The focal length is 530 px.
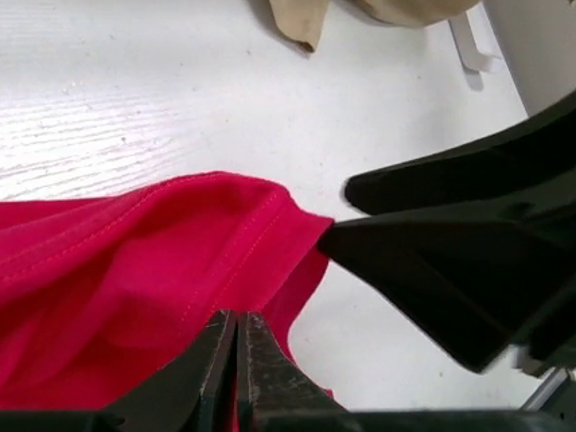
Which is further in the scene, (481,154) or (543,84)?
(543,84)

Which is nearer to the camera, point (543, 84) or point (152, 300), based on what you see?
point (152, 300)

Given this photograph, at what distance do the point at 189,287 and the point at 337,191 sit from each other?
22.8cm

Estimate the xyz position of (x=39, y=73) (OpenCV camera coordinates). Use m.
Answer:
(-0.133, -0.076, 0.281)

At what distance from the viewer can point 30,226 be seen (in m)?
0.191

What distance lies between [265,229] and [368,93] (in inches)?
11.32

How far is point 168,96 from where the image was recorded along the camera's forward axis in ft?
1.077

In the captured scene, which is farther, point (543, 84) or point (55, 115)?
point (543, 84)

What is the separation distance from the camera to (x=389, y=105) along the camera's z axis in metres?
0.468

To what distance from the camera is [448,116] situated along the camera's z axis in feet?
1.712

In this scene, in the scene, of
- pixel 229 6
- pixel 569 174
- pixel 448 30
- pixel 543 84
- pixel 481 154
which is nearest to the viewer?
pixel 569 174

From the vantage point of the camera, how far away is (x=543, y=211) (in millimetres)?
155

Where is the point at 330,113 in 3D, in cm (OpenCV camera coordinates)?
(3.2, -7.8, 41.7)

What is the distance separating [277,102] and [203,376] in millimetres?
313

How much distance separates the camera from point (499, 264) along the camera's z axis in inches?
7.17

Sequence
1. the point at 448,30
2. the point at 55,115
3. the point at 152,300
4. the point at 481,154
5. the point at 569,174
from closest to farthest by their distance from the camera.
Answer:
the point at 569,174
the point at 152,300
the point at 481,154
the point at 55,115
the point at 448,30

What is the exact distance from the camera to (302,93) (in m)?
0.403

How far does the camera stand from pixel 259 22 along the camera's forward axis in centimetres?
39.7

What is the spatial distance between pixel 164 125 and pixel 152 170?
0.031m

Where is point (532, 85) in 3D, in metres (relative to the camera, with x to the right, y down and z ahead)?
(0.293, -0.156, 0.665)

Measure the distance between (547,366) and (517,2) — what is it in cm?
58.9

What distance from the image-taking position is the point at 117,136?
0.299 meters
